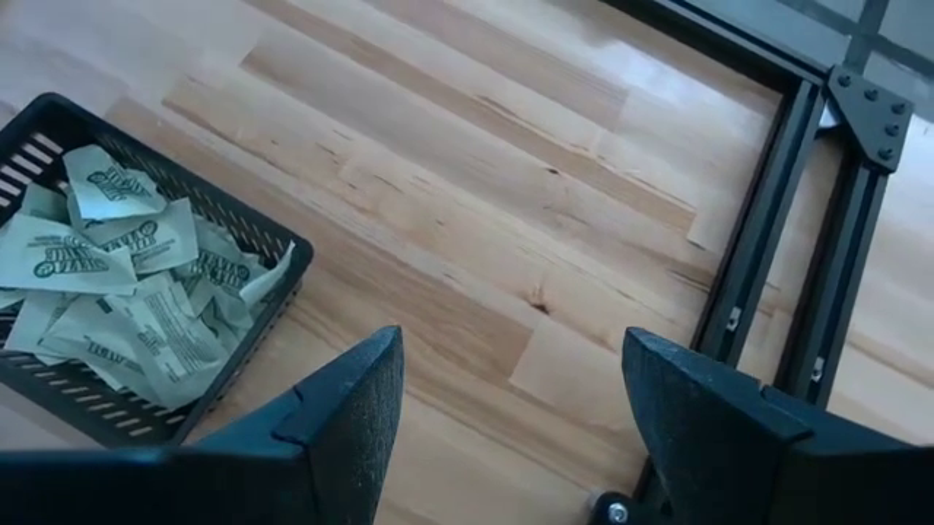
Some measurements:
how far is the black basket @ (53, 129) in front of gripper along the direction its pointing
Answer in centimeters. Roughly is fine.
Around 14 cm
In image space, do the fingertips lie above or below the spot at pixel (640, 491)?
Above
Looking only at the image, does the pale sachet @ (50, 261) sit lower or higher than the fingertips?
Higher
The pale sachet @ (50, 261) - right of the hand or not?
No
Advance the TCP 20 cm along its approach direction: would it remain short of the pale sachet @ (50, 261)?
No
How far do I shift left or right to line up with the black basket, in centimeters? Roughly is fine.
Left 22 cm
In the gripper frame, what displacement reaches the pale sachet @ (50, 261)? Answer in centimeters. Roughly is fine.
Left 21 cm, down 2 cm, forward 11 cm
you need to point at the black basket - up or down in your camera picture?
Up
